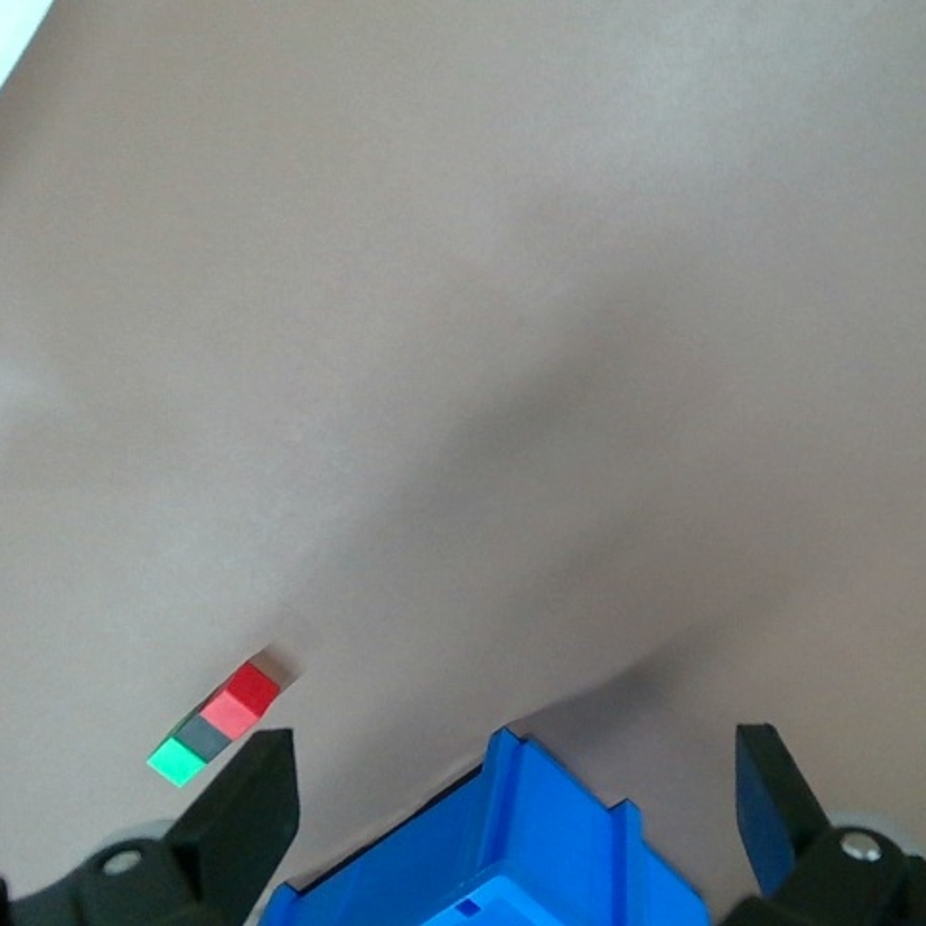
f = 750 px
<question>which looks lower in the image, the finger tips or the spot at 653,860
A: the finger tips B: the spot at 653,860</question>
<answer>B</answer>
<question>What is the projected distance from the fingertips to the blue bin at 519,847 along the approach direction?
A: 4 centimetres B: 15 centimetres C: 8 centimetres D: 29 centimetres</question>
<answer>D</answer>
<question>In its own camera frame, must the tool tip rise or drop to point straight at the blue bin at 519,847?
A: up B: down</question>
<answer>B</answer>
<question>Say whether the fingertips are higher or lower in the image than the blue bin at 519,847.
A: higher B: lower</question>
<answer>A</answer>
